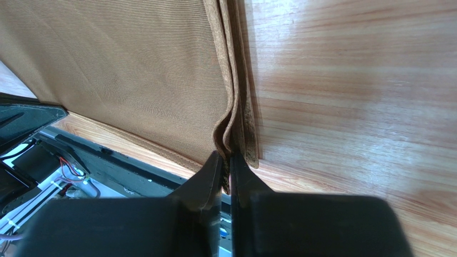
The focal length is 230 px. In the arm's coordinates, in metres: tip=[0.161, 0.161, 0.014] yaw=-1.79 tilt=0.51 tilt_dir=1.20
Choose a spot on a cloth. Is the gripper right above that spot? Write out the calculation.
Cloth: pixel (134, 61)
Going straight down, the gripper lands at: (229, 147)
Offset right in the picture ~ -0.066 m
Offset up in the picture ~ 0.047 m
Picture right, in the arm's axes = (cos(yaw), sin(yaw)) = (cos(-1.79), sin(-1.79)) = (-0.217, -0.976)
Picture up, in the arm's axes = (-sin(yaw), cos(yaw)) = (0.976, -0.217)
Move = offset right * picture right + offset up * picture up = -0.066 * (-0.217, -0.976) + 0.047 * (0.976, -0.217) = (0.060, 0.054) m
Goal = tip + move = (0.161, 0.161) + (0.060, 0.054) = (0.221, 0.215) m
Length of the move = sqrt(0.060**2 + 0.054**2) = 0.081 m
Lined up (within 0.02 m)? 0.081 >= 0.02, so no
